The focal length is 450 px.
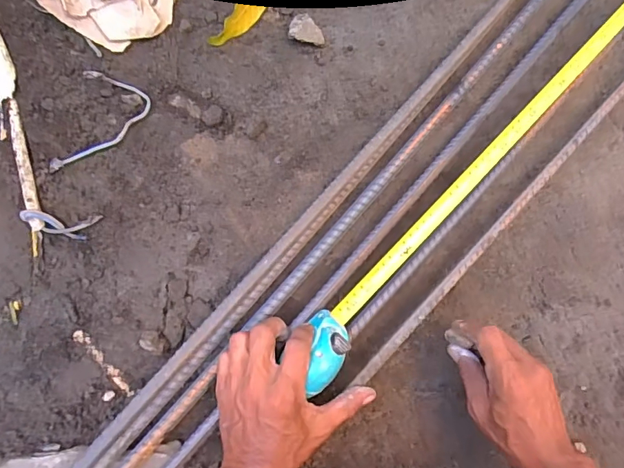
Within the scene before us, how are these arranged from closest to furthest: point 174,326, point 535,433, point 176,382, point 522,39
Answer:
point 535,433 → point 176,382 → point 174,326 → point 522,39

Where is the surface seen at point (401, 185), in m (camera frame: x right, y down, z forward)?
(0.098, -0.052, 0.485)

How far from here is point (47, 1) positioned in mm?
446

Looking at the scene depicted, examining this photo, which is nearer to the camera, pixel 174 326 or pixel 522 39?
pixel 174 326

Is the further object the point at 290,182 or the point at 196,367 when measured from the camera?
the point at 290,182

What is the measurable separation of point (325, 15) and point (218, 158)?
202 millimetres

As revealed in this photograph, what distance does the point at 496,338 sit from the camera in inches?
14.77

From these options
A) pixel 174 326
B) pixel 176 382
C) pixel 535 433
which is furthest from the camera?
pixel 174 326

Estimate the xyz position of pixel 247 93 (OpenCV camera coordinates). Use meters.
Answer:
(-0.068, -0.151, 0.487)

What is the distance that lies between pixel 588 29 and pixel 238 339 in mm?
527

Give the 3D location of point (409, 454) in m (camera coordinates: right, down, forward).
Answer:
(0.098, 0.220, 0.448)

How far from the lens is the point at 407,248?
17.22 inches

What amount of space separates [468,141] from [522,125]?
0.057 metres

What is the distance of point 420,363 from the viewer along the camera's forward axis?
1.512ft

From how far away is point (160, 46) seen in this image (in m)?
0.480

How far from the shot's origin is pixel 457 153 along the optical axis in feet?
1.537

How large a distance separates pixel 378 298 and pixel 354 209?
90 millimetres

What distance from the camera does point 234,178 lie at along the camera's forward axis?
1.560ft

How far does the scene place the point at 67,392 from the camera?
1.441 feet

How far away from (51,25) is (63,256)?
0.230m

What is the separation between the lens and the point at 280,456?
0.361 meters

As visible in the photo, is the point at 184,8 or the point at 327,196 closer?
the point at 327,196

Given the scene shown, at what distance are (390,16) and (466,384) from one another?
39.9 centimetres
